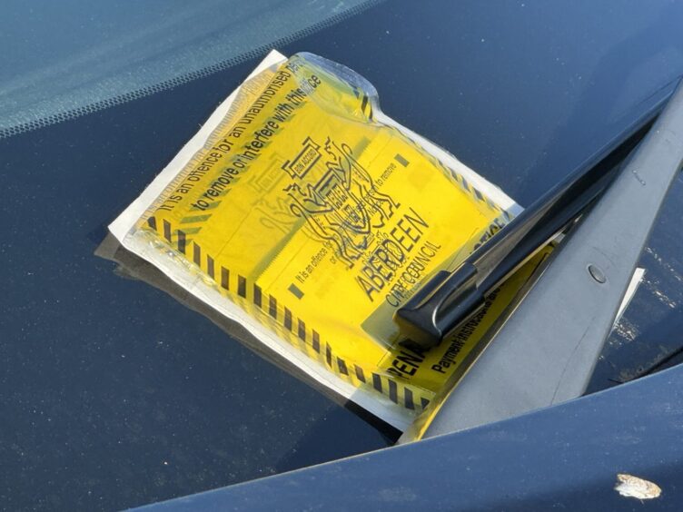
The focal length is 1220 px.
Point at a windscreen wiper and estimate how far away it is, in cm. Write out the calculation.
Position in the image: (514, 243)
Edges: (402, 341), (669, 96)
Size in the image = sqrt((669 - 402)^2 + (341 - 96)^2) = 362 px
Actual size ≈ 14.5 cm
Distance from the camera = focal length * actual size / size in the image = 1220 * 14.5 / 362 = 48.9 cm
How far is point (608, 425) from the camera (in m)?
0.359
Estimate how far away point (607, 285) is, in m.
0.454
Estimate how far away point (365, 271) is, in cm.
48.4
